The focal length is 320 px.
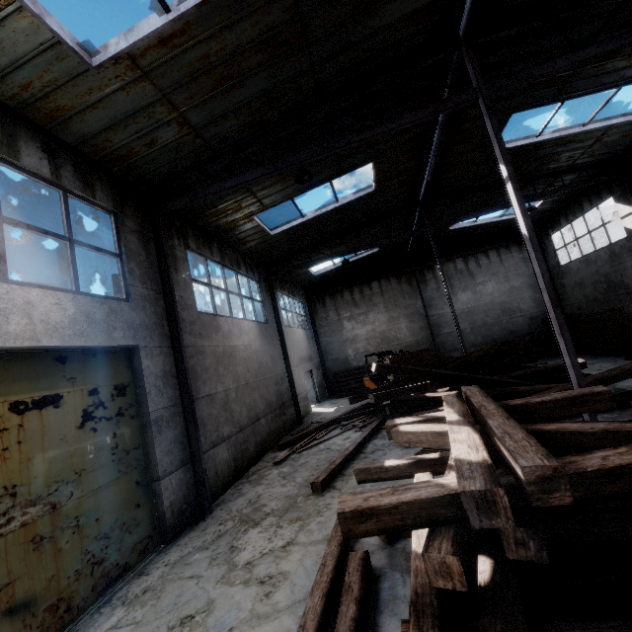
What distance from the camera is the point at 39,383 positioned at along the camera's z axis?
4.75m

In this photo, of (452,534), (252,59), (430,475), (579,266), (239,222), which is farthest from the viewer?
(579,266)

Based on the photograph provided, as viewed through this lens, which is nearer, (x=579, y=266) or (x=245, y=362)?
(x=245, y=362)

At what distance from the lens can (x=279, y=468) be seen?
9.03m

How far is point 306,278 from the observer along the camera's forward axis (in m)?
20.8

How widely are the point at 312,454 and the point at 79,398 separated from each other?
6460 mm

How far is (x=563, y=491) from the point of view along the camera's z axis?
1.93 m

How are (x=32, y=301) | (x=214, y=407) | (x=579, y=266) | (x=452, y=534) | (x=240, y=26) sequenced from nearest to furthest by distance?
(x=452, y=534)
(x=32, y=301)
(x=240, y=26)
(x=214, y=407)
(x=579, y=266)

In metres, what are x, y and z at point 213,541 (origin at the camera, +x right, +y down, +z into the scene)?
(-1.86, 4.12, 5.77)

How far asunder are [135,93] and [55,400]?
5.39 m

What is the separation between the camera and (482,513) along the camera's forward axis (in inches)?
74.7

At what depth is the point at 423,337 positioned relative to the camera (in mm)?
21719

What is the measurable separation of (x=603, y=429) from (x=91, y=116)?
858cm

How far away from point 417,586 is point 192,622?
10.5 feet

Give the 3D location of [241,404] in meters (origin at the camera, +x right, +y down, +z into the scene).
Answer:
(-2.38, 2.82, 10.09)

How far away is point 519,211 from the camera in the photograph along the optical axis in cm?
613

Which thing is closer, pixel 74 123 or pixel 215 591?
pixel 215 591

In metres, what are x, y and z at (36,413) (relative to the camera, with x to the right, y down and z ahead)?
(-4.07, 1.42, 4.60)

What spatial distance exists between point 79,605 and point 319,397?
52.6 ft

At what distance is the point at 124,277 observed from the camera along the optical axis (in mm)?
6723

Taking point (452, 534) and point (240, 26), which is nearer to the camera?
point (452, 534)

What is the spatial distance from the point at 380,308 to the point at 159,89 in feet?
61.3

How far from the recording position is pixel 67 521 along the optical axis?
15.2 feet
